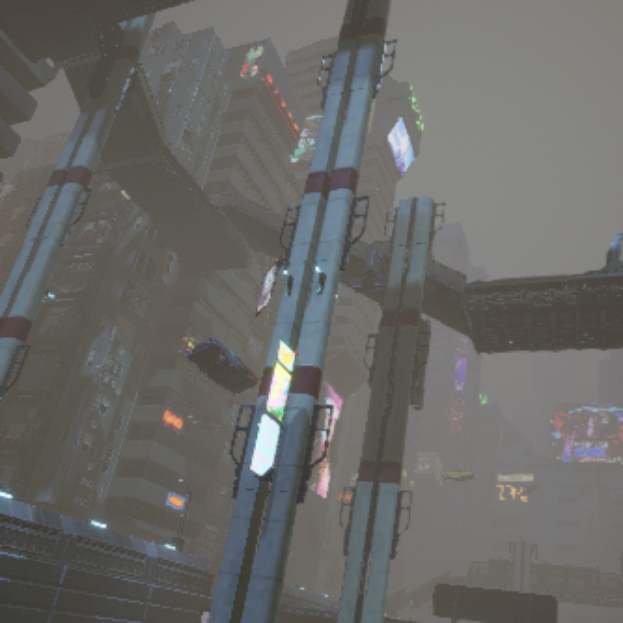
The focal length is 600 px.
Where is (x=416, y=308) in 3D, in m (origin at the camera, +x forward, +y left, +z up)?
(33.43, -5.98, -0.01)

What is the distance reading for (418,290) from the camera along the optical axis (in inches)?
1340

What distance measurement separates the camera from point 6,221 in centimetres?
5832

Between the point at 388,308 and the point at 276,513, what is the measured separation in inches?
706

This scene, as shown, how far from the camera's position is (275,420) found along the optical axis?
19.4 m

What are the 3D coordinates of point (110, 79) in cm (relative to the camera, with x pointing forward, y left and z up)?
(3695, 1098, 1256)

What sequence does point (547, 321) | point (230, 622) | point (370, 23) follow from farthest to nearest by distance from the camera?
1. point (547, 321)
2. point (370, 23)
3. point (230, 622)

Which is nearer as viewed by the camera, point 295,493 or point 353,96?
point 295,493

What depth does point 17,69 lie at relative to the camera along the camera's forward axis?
4288cm

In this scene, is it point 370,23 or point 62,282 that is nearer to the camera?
point 370,23

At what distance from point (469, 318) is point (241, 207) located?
1971cm

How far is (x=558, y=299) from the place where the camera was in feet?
105

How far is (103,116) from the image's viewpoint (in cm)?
3536

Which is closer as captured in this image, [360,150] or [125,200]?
[360,150]

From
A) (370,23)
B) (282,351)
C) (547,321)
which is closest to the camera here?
(282,351)

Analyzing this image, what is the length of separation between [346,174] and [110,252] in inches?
1126

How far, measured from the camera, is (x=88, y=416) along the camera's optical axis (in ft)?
138

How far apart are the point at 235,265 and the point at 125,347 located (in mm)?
11011

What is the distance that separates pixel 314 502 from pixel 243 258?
36290mm

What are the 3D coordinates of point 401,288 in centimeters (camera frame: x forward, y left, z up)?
(3440, -527, 115)

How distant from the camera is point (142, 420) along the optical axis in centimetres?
4737

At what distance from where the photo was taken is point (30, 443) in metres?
40.5

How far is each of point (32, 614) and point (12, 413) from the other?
76.2 feet
